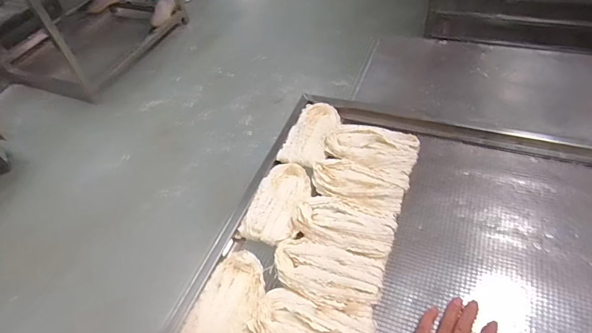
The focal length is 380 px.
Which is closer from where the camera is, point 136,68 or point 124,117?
point 124,117

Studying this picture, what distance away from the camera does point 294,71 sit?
1905 mm

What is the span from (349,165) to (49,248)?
1.303m

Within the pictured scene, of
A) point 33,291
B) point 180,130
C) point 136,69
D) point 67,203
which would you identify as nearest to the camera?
point 33,291

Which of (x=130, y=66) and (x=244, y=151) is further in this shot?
(x=130, y=66)

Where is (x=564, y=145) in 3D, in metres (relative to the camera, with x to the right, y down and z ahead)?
(0.449, -0.035, 0.627)

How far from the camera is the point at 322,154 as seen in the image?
2.274 feet

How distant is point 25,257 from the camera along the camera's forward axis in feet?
4.568

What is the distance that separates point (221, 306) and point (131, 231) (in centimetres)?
106.9

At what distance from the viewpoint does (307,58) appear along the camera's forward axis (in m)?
1.917

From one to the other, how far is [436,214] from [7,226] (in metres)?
1.616

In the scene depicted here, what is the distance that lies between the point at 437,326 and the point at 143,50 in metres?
2.182

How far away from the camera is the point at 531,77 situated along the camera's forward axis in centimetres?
86.5

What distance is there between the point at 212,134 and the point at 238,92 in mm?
314

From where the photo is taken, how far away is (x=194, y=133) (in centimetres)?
170.4

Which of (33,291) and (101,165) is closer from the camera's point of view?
(33,291)

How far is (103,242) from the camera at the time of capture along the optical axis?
141.9 cm

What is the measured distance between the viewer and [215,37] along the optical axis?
2235 millimetres

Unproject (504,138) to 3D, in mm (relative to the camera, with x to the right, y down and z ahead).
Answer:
(372, -50, 668)

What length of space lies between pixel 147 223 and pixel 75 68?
857mm

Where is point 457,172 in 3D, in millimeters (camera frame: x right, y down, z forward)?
(279, 11, 646)

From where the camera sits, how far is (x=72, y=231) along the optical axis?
144.7 cm

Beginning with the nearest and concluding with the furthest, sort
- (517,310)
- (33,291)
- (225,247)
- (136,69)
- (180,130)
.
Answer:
(517,310), (225,247), (33,291), (180,130), (136,69)
